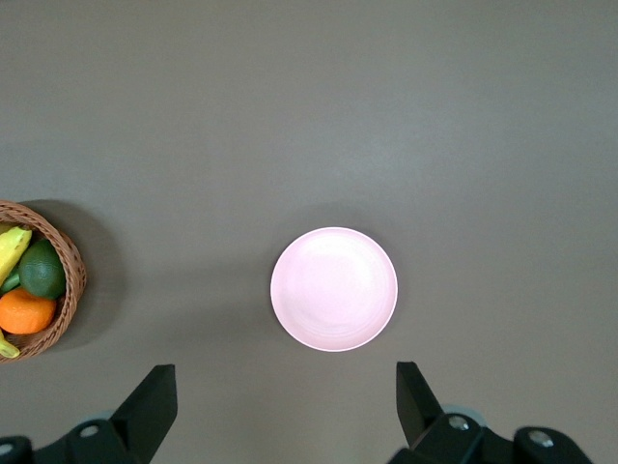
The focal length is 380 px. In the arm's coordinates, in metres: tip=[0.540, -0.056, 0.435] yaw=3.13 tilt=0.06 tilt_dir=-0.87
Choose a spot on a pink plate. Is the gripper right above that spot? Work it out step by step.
Pink plate: pixel (333, 284)
Where the gripper would land: (312, 251)
Offset right in the picture ≈ 0.033 m
Offset up in the picture ≈ -0.054 m
Picture right, in the arm's axes = (cos(yaw), sin(yaw)) = (cos(3.13), sin(3.13)) = (-1.000, 0.012)
Picture up, in the arm's axes = (-sin(yaw), cos(yaw)) = (-0.012, -1.000)
Move = offset right × picture right + offset up × picture up = 0.033 × (-1.000, 0.012) + (-0.054) × (-0.012, -1.000) = (-0.032, 0.054) m
New position = tip + move = (0.540, -0.056) + (-0.032, 0.054) = (0.508, -0.002) m
Distance to move = √((-0.032)² + 0.054²) = 0.063 m
Lined up (within 0.02 m)? 0.063 ≥ 0.02, so no
